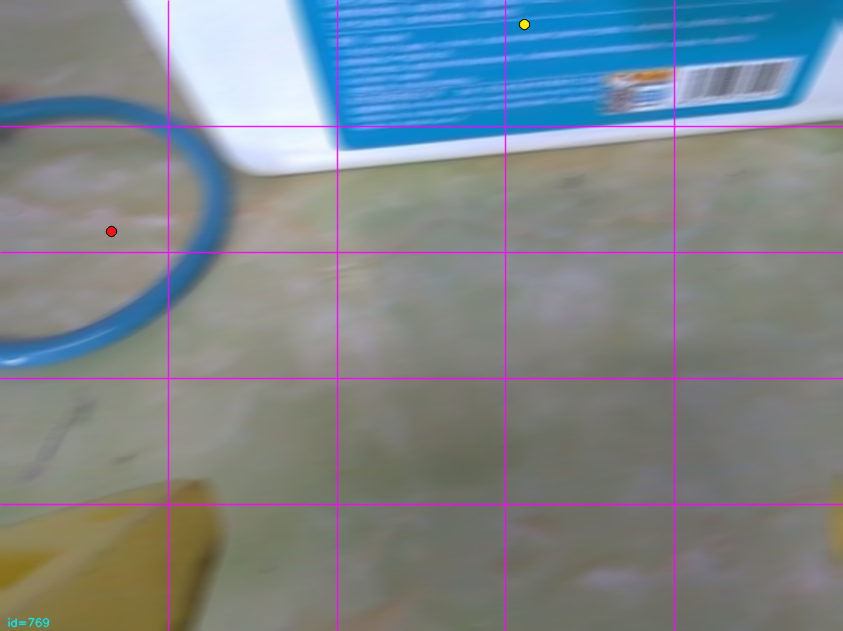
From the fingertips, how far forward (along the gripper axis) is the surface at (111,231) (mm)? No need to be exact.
Roughly 144 mm ahead of the tips.

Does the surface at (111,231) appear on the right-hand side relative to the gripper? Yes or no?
no

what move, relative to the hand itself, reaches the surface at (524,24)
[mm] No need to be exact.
Go 2 mm right, 59 mm up and 143 mm forward.

